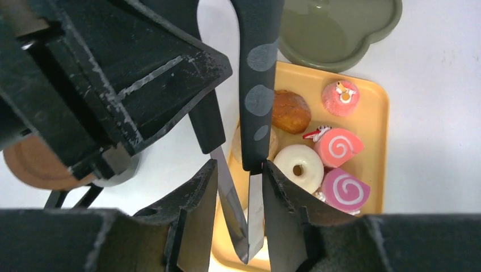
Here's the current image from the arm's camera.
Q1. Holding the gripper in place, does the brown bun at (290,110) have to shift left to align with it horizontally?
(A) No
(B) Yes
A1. B

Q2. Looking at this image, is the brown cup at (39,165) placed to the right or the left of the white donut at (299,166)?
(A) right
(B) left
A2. B

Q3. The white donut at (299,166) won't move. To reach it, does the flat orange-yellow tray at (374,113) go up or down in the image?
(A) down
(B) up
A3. A

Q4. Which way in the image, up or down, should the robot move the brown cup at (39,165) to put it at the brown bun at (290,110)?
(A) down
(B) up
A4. B

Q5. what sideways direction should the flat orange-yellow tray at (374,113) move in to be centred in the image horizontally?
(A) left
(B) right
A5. A

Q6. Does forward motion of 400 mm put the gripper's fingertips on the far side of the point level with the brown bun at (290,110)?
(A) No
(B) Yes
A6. B

